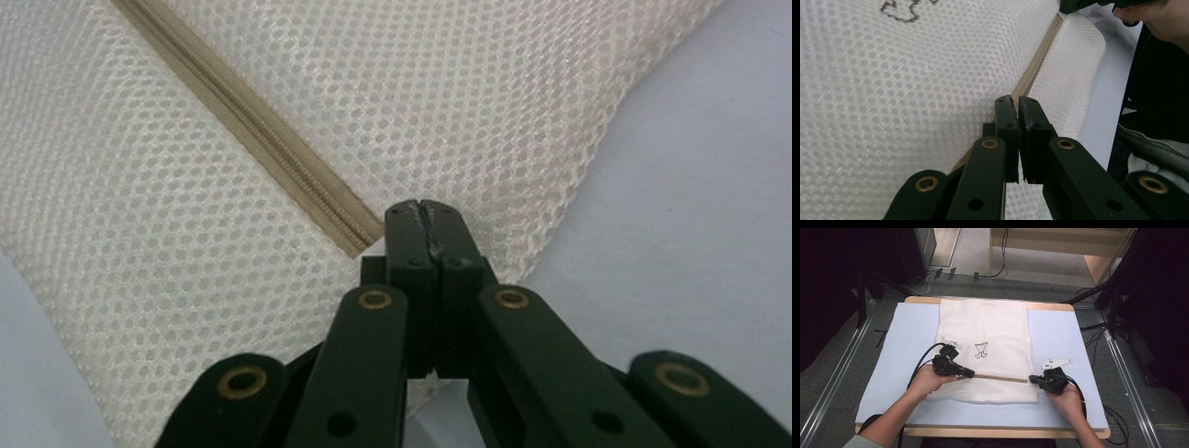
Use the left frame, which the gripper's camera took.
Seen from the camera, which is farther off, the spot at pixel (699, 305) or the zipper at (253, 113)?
zipper at (253, 113)
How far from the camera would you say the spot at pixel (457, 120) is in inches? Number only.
4.5
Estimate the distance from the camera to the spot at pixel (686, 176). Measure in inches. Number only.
4.6
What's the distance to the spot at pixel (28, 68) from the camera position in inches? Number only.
5.9
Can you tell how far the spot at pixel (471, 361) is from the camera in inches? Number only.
3.0
